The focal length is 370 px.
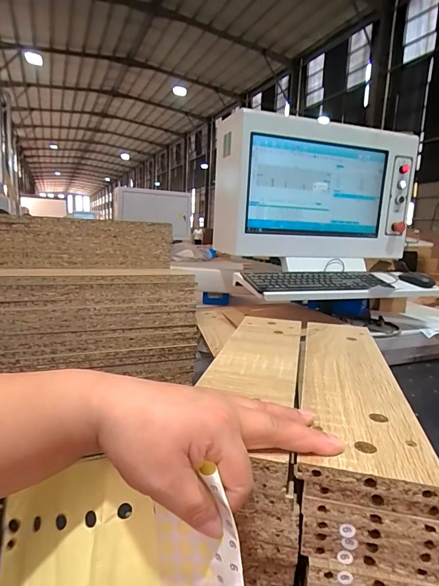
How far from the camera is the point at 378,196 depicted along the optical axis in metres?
1.136

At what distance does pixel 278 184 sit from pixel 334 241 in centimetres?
26.0

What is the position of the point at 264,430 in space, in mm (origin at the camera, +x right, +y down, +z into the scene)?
(29, 89, 238)

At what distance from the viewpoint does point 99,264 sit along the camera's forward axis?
0.647m

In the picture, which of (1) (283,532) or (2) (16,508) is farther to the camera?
(2) (16,508)

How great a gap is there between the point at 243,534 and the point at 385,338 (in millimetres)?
923

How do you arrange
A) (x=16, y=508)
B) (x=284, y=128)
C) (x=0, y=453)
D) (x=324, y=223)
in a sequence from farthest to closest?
(x=324, y=223) > (x=284, y=128) > (x=16, y=508) > (x=0, y=453)

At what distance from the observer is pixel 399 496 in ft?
0.735

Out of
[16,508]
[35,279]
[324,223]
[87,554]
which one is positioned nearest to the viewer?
[87,554]

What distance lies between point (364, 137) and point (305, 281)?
47.2 cm

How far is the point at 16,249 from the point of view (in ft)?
1.931

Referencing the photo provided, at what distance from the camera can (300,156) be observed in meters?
1.030

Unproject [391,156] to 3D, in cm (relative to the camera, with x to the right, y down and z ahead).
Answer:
(51.3, -40.5, 109.8)

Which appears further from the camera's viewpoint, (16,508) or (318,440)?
(16,508)

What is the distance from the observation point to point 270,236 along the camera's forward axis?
1081mm

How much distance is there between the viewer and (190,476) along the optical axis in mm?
209

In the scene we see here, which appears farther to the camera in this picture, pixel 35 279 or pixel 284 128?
pixel 284 128

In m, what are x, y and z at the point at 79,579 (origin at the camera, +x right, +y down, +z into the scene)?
(-0.087, 0.177, 0.229)

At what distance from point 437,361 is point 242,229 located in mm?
757

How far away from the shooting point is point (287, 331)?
526 mm

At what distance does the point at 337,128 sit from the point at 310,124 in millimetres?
96

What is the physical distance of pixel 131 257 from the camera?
2.195 ft

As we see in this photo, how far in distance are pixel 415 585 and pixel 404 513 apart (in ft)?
0.179
